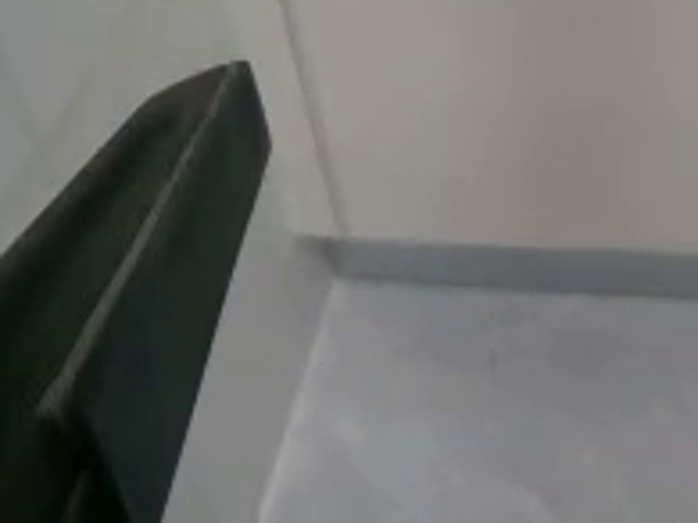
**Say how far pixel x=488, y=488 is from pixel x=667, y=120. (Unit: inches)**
about 11.1 inches

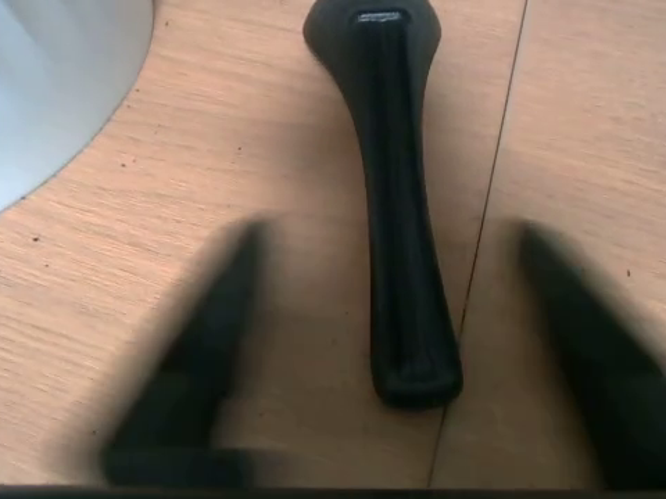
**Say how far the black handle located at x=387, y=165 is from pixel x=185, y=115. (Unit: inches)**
about 2.9 inches

